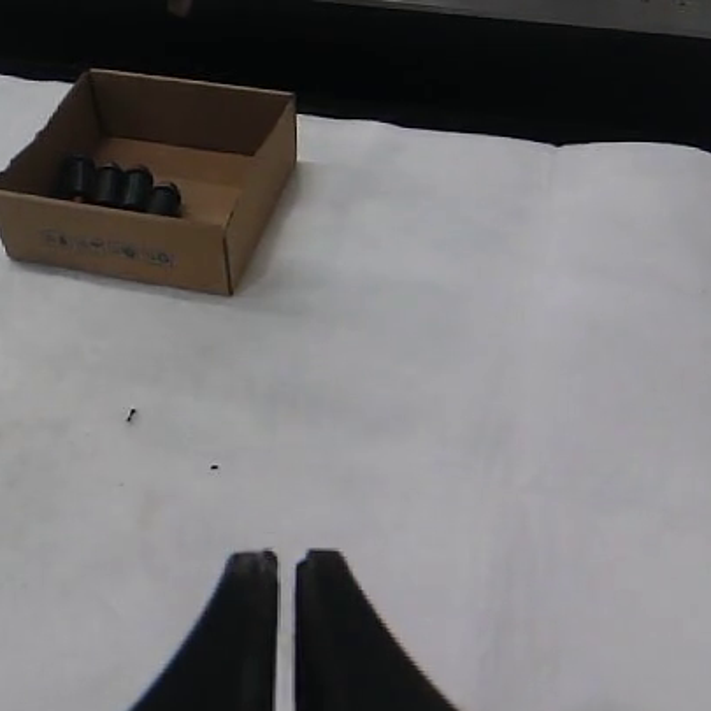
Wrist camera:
the cardboard box real width = 16.2cm
viewer distance to the white cloth = 45.7cm
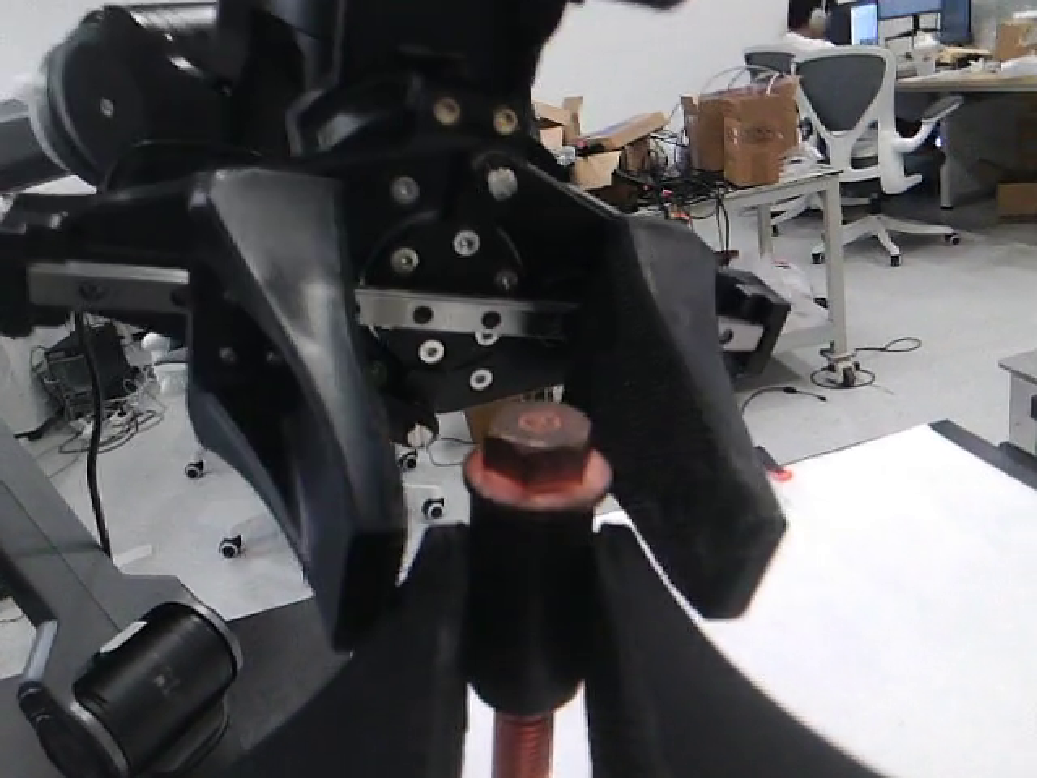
the rusty bolt seen at [538, 441] real width = 1.3cm
viewer distance to the cardboard box seen at [1010, 36] = 341.3cm
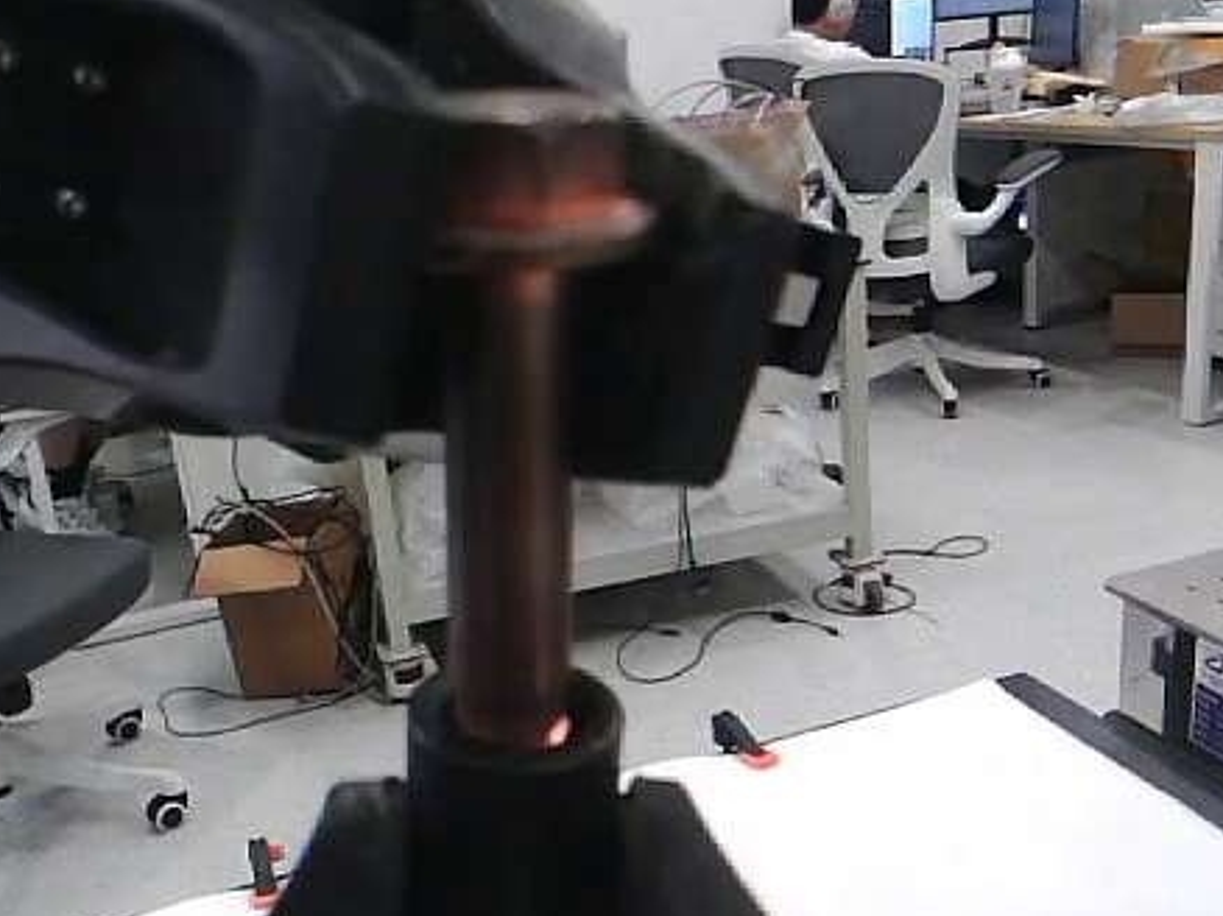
viewer distance to the copper bolt = 9.9cm
